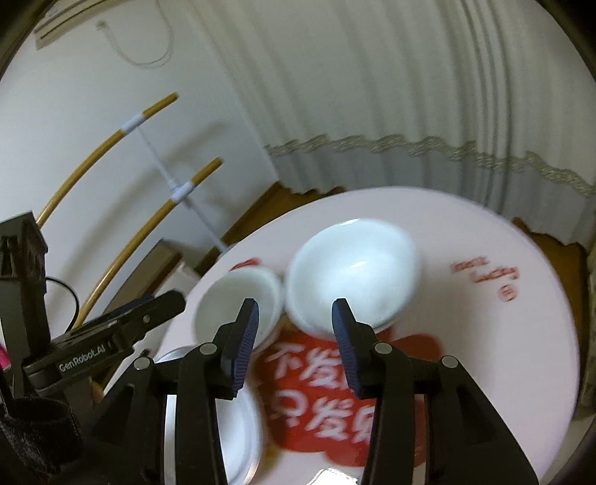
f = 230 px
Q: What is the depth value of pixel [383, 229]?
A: 0.203 m
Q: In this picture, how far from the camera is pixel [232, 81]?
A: 1.075 m
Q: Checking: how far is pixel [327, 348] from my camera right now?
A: 0.211 m
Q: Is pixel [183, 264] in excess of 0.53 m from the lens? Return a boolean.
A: true
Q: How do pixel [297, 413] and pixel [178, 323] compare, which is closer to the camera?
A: pixel [297, 413]
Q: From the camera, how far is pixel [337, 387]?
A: 0.180 m
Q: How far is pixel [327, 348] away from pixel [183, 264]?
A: 0.982 m
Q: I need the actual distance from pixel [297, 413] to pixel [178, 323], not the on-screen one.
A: 0.231 m
